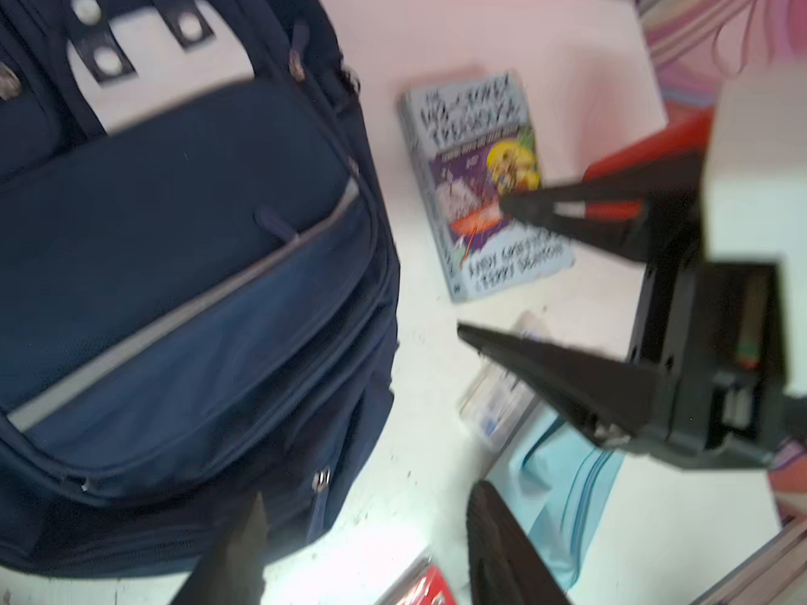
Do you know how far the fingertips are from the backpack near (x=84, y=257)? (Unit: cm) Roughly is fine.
22

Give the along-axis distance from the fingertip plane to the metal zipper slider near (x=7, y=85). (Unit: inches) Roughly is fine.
8

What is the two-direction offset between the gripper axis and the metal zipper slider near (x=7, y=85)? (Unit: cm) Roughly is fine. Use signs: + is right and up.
[-20, 8]

